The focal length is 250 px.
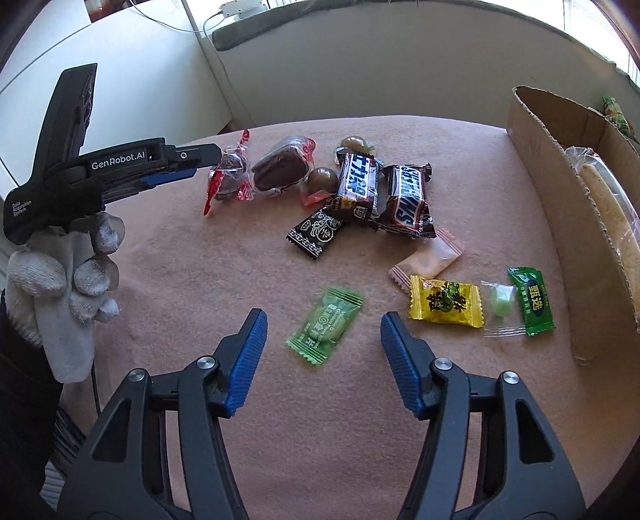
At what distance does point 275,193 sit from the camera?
208mm

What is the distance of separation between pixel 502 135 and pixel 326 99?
0.527m

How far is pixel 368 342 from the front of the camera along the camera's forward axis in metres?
0.123

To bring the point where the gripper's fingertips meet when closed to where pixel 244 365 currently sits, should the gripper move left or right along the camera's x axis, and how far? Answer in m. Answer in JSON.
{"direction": "left", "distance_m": 0.030}

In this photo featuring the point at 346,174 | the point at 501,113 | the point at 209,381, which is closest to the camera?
the point at 209,381

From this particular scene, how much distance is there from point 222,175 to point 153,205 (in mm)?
148

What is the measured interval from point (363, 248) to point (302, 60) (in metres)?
0.610

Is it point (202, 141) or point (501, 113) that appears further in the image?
point (501, 113)

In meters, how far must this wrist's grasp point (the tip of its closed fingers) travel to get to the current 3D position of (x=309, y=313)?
0.016

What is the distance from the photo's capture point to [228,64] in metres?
0.529

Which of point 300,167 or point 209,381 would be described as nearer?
point 209,381

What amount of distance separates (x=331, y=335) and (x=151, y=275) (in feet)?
0.578

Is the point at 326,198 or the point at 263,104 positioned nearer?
the point at 326,198

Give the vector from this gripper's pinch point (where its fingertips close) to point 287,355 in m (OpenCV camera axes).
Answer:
(-0.020, 0.021, -0.001)

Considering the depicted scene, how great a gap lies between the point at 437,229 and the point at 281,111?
67.5 cm

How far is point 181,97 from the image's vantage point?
489mm

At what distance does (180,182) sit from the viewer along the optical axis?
0.890ft

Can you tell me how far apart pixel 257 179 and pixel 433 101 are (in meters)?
0.579

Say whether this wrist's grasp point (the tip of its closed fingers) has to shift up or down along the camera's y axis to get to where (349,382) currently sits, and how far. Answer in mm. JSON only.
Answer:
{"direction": "down", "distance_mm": 29}

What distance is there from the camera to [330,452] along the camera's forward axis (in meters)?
0.092

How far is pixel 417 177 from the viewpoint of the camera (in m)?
0.161

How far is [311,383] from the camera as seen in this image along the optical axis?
4.57 inches

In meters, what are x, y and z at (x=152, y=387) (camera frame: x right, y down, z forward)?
(-0.059, 0.047, 0.062)

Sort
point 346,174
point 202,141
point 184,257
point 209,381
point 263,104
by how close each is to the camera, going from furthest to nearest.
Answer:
point 263,104 → point 202,141 → point 184,257 → point 346,174 → point 209,381

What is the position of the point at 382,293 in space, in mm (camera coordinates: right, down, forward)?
(35, 24, 138)

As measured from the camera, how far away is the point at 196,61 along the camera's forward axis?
1.597 feet

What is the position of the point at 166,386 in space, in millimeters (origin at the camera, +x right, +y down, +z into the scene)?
(-54, 47, 64)
